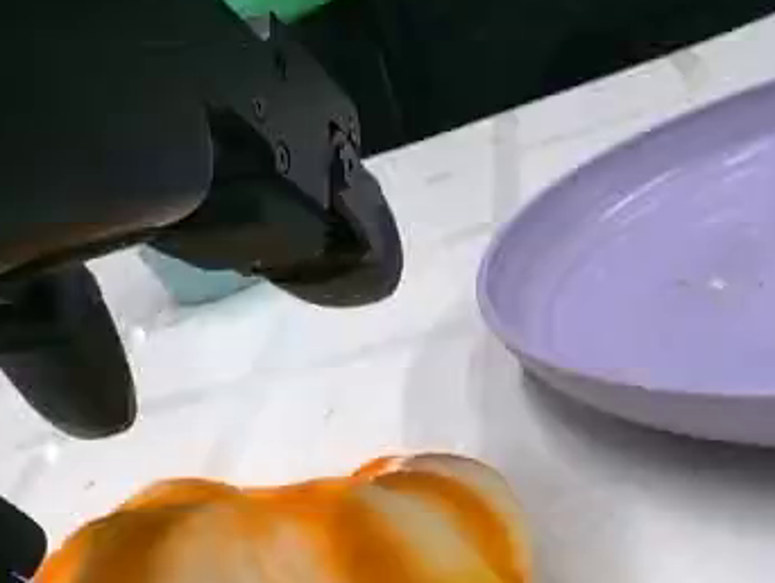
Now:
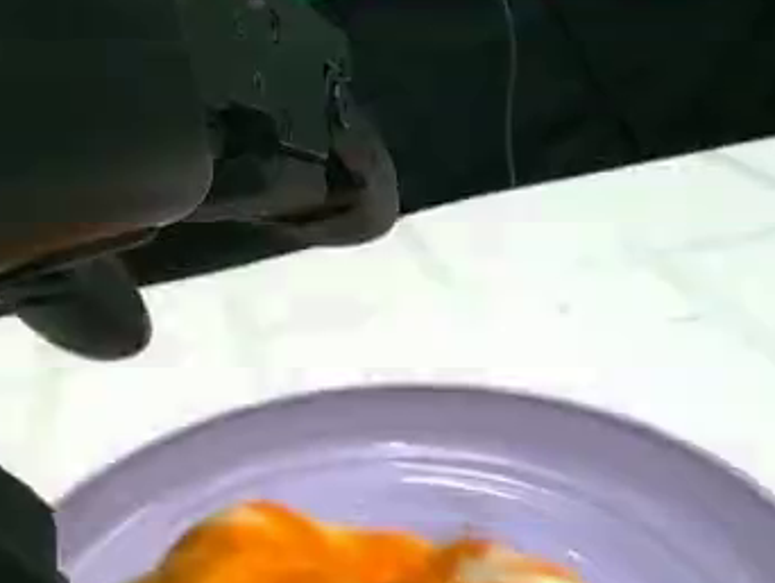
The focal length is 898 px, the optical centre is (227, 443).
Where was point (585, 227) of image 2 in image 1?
out of view
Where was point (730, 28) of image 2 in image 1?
out of view
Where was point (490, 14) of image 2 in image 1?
out of view
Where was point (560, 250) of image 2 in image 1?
out of view
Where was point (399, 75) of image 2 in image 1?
out of view
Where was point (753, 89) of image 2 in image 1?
out of view
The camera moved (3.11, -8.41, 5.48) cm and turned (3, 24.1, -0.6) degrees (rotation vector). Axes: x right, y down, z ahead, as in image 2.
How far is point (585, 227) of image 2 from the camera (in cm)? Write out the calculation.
Same point in image 1: out of view, so can't triangulate
Estimated depth: about 43.0 cm
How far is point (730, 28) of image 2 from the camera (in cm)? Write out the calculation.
Same point in image 1: out of view, so can't triangulate
Estimated depth: about 70.5 cm
